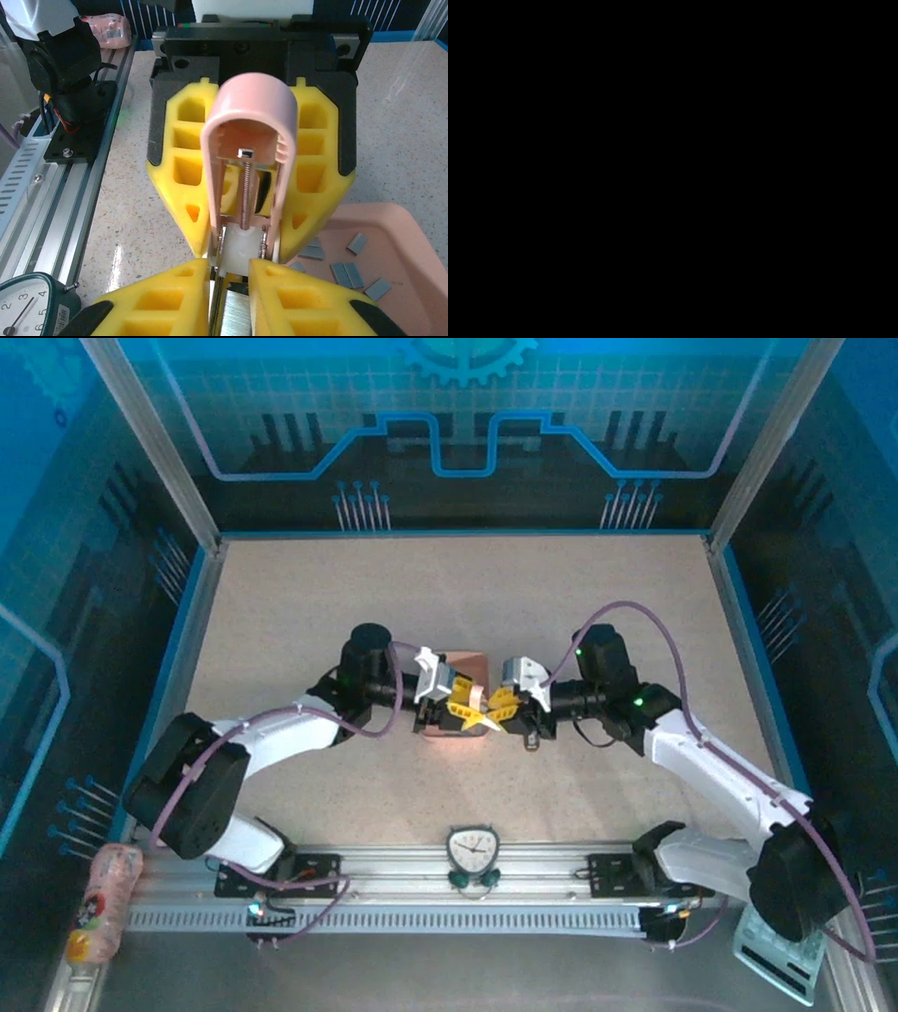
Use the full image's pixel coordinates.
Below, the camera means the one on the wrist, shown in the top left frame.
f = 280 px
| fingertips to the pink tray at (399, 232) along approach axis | 6.8 inches |
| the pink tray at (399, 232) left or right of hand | right |
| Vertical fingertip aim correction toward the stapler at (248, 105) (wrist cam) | up |
